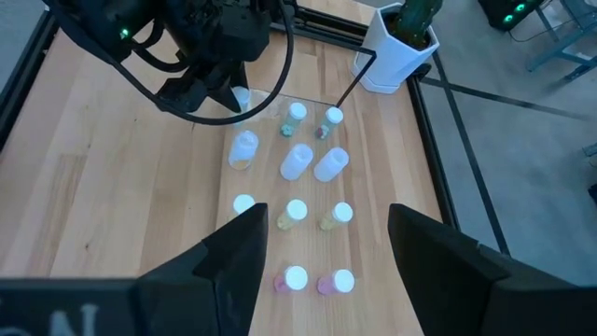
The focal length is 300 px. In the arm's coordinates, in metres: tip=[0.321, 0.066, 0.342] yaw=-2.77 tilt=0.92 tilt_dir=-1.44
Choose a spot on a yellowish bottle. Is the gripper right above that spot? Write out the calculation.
Yellowish bottle: pixel (337, 218)
Spot straight below the gripper: (226, 307)
Error right in the image ~ 0.122 m
Error up in the image ~ 0.103 m
Image right, in the arm's axes = (cos(yaw), sin(yaw)) = (cos(-2.77), sin(-2.77)) = (-0.932, -0.363)
Image up, in the arm's axes = (-sin(yaw), cos(yaw)) = (0.363, -0.932)
Move = error right * image right + error up * image up = 0.122 * (-0.932, -0.363) + 0.103 * (0.363, -0.932) = (-0.076, -0.140) m
New position = tip + move = (0.321, 0.066) + (-0.076, -0.140) = (0.245, -0.074) m
Length of the move = sqrt((-0.076)**2 + (-0.140)**2) = 0.159 m
Lined up (within 0.02 m)? 0.159 >= 0.02, so no
